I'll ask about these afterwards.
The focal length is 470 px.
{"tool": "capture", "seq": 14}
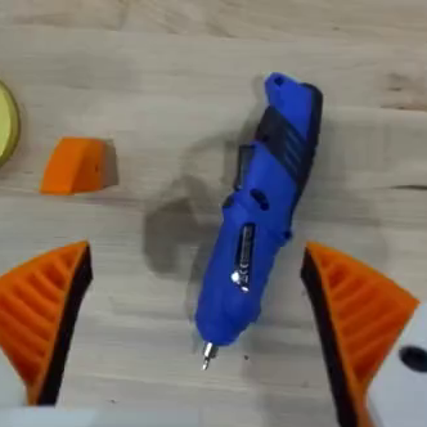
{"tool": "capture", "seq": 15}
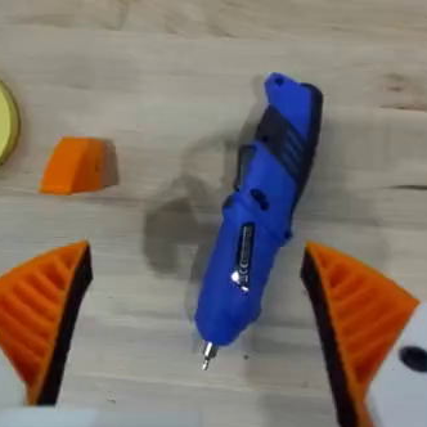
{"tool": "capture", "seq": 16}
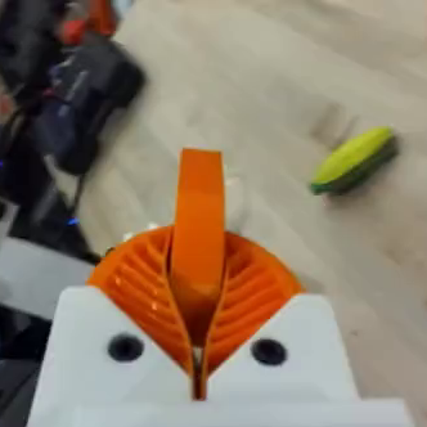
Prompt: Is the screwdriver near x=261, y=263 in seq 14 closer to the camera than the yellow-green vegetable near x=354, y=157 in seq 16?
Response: yes

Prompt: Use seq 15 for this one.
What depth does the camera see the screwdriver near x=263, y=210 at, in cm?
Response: 33.9 centimetres

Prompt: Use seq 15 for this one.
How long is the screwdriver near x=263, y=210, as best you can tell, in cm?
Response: 20.5 centimetres

